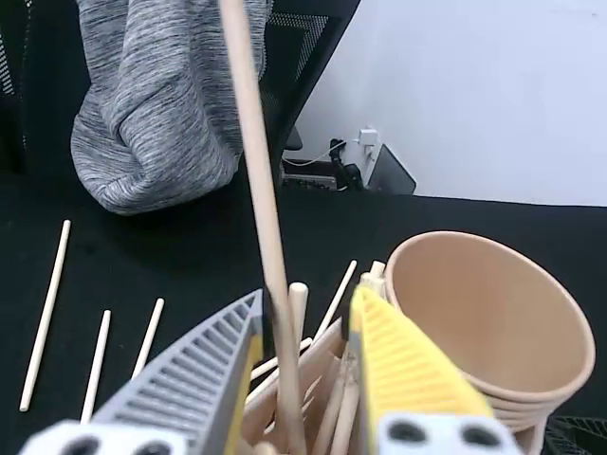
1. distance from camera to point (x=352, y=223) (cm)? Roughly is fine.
About 50 centimeters from the camera.
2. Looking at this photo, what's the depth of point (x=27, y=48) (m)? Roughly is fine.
It's roughly 0.43 meters from the lens.
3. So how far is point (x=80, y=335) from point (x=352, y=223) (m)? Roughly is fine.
Roughly 0.30 meters.
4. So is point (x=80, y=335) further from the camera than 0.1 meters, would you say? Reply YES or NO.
YES
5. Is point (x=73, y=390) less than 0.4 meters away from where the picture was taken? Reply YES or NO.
YES
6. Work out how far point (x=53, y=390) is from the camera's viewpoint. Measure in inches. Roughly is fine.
Its depth is about 11 inches.
